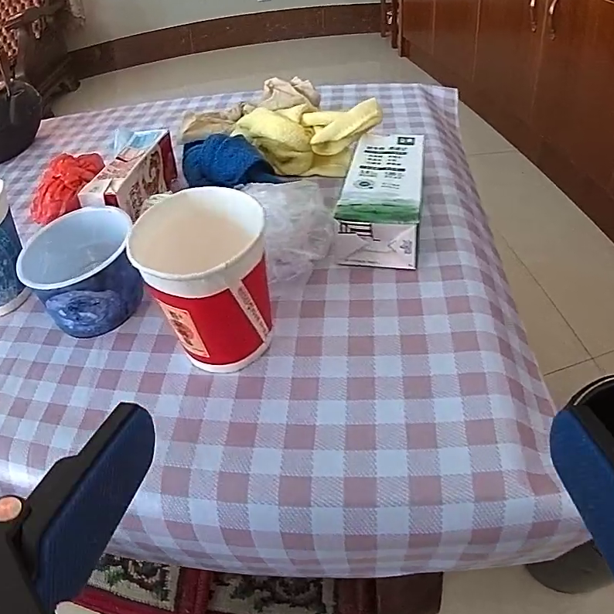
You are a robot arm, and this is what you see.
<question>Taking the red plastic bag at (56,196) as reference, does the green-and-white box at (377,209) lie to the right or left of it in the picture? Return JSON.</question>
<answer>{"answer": "right"}</answer>
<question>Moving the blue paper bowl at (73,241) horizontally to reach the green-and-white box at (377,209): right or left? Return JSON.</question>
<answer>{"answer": "right"}</answer>
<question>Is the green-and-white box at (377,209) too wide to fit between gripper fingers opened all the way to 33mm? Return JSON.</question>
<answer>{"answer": true}</answer>
